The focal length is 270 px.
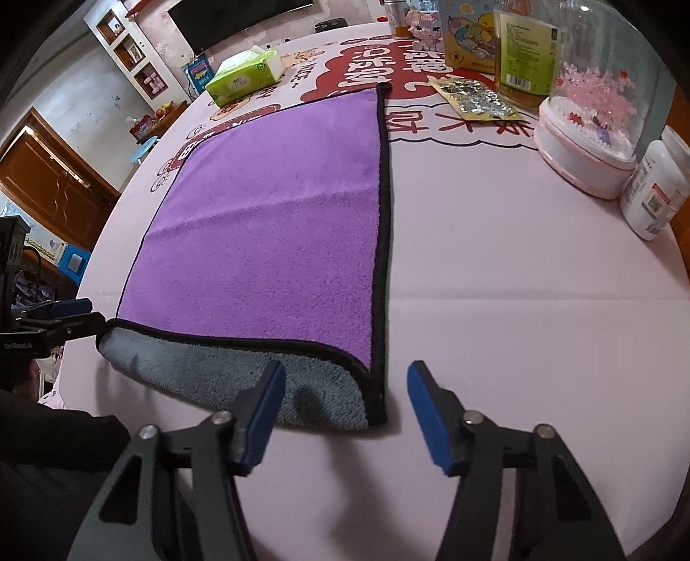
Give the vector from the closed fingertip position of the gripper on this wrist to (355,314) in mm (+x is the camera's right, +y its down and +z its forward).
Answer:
(4, -26, 21)

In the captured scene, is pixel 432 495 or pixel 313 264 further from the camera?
pixel 313 264

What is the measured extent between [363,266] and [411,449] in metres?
0.110

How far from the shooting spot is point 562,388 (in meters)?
0.106

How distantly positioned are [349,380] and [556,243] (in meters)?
0.163

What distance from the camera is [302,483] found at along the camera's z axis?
0.124 m

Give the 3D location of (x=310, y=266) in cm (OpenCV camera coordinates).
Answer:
(-2.4, -2.0, 17.1)

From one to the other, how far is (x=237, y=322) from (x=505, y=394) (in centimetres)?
17.2

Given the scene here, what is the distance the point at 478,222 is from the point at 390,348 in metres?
0.102

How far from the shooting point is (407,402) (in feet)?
0.423

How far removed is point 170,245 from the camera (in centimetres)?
22.7

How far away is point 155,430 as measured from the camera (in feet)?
0.198

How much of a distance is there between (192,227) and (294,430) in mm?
212

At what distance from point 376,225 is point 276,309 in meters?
0.085

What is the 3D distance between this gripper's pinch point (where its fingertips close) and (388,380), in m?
0.024

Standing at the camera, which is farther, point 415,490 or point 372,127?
point 372,127

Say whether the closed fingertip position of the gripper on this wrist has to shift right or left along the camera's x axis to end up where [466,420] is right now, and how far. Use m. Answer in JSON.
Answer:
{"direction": "right", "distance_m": 0.038}

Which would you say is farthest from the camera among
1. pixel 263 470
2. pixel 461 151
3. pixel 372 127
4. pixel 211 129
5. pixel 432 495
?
pixel 211 129

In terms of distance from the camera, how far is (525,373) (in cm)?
11.7

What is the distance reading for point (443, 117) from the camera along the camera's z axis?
0.679 feet

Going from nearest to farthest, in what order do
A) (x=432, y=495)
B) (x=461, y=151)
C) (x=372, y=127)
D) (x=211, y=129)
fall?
(x=432, y=495) < (x=461, y=151) < (x=372, y=127) < (x=211, y=129)

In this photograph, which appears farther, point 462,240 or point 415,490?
point 462,240

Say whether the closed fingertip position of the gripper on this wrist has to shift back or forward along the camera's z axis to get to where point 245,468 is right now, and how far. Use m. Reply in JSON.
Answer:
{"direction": "back", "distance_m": 0.069}

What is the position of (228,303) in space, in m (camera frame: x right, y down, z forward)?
(-0.085, 0.004, 0.178)

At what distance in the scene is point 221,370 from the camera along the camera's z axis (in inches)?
5.90

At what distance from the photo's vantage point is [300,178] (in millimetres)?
207

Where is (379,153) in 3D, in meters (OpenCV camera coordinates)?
(0.028, -0.120, 0.196)
